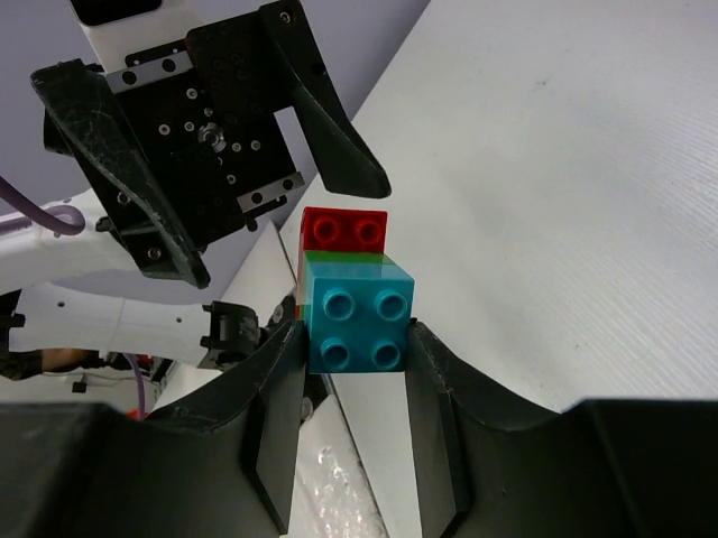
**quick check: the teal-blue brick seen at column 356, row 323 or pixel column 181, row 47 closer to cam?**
The teal-blue brick seen at column 356, row 323.

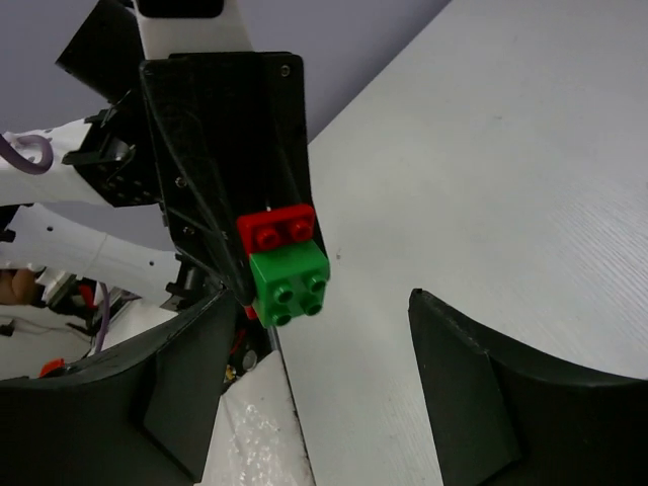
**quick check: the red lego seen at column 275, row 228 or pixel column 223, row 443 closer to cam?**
The red lego seen at column 275, row 228.

